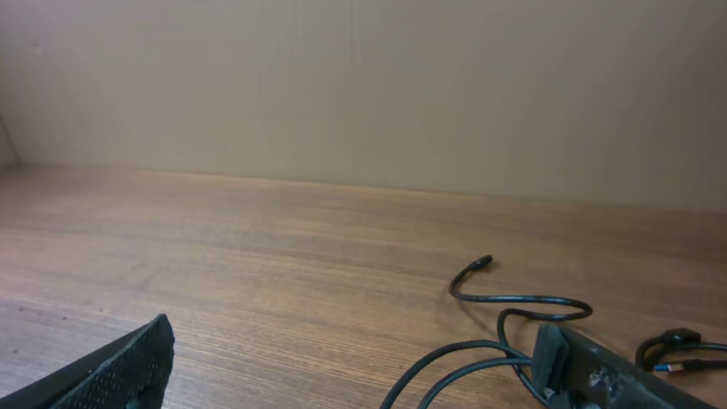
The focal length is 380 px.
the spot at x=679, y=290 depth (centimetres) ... 39.9
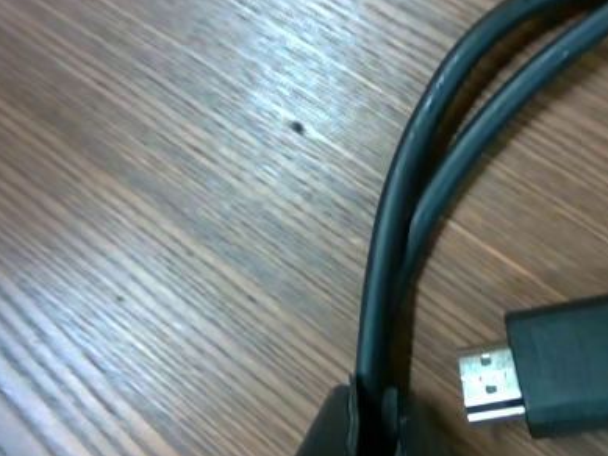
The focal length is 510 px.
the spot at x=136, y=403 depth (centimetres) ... 11.8
